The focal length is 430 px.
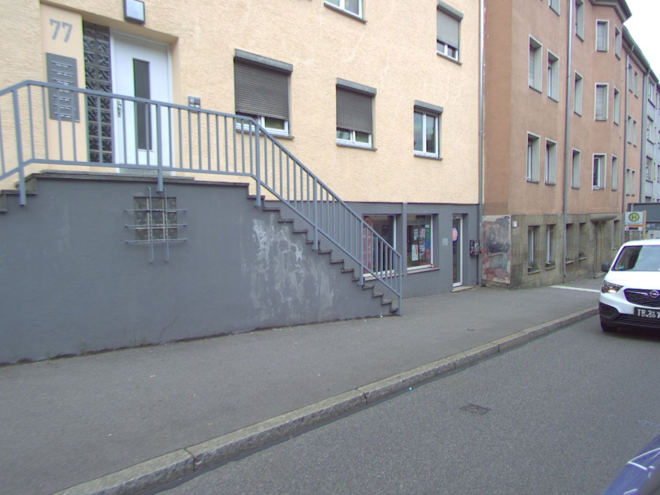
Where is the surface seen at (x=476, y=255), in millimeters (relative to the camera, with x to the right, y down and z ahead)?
(4570, 234, 14018)

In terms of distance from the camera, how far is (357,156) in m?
9.87

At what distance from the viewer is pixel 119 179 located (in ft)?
16.5

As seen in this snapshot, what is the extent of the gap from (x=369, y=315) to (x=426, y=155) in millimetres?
5316

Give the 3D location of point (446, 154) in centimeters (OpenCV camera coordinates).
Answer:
(326, -252, 1254)

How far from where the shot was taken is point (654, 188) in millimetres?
32580

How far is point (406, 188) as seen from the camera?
11.2m

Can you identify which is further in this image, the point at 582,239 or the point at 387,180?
the point at 582,239

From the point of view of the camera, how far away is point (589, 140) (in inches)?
796

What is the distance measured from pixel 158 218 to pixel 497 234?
37.2 feet

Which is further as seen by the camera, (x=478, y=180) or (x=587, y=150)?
(x=587, y=150)

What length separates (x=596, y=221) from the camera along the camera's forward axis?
21.3 m

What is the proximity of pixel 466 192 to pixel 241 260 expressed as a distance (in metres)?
9.05

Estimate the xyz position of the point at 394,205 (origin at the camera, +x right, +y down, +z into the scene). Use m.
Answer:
(1.57, -1.00, 10.96)

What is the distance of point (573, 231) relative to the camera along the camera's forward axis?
19099 mm

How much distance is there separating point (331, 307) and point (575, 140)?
15.5m

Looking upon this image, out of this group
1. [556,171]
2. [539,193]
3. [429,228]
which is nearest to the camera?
[429,228]

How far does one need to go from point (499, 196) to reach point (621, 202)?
12476mm

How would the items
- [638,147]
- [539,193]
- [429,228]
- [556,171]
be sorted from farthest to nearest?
[638,147], [556,171], [539,193], [429,228]

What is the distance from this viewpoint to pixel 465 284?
13798 mm

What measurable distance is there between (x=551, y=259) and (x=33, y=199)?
16.9m

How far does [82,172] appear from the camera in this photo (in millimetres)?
5645

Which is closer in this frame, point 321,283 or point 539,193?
point 321,283
